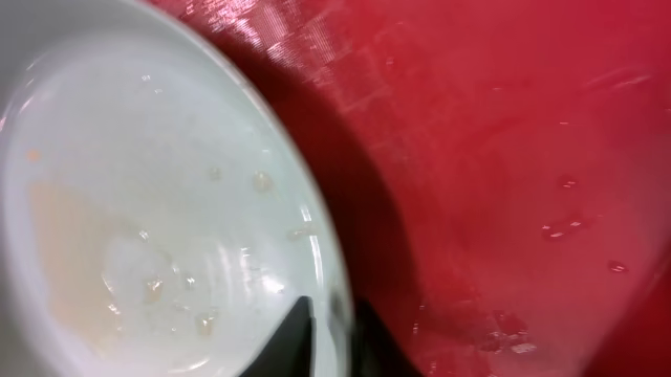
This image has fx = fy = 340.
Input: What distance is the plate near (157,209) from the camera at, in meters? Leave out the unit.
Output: 0.118
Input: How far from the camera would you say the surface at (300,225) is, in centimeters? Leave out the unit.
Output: 10.1
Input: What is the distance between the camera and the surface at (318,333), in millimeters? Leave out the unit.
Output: 106
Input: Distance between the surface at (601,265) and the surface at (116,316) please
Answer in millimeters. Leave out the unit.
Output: 168
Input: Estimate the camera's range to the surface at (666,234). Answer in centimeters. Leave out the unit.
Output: 7.7
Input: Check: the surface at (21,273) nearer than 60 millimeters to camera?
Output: Nope
